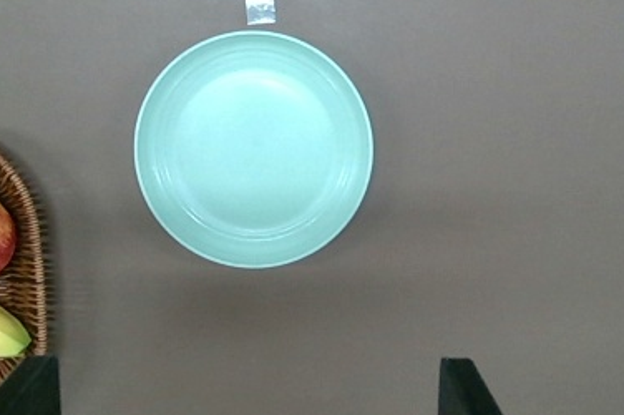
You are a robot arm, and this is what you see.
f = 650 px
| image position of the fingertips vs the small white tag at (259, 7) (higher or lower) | Lower. |
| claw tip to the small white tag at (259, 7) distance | 16.1 in. |
